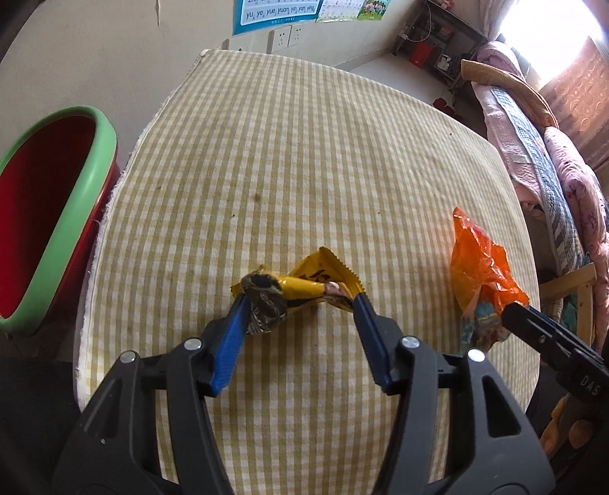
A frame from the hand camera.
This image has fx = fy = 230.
the spot at pixel (445, 61) z distance from camera:
139 cm.
the spot at pixel (218, 77) vs the spot at pixel (268, 289) nearer:
The spot at pixel (268, 289).
foreground pick, the spot at pixel (477, 357) vs the spot at pixel (105, 207):
The spot at pixel (477, 357).
measured depth of the spot at pixel (360, 195):
19 cm.
the spot at pixel (407, 152) observed depth:
23 cm.
